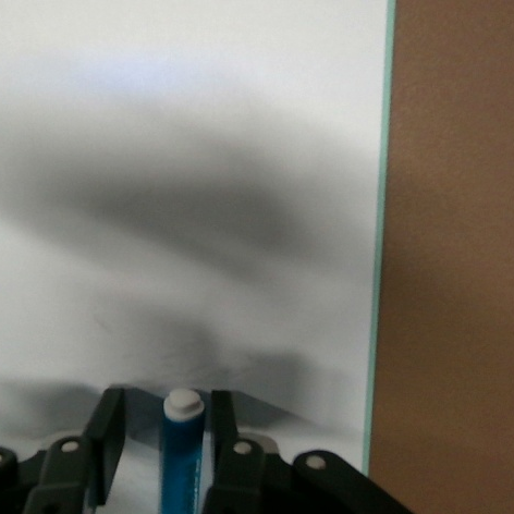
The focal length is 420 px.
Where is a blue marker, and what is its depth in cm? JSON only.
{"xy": [180, 457], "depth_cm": 14.9}
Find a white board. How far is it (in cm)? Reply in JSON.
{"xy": [119, 163], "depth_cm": 13.8}
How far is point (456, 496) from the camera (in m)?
0.17
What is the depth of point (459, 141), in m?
0.13
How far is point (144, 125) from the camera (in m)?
0.13
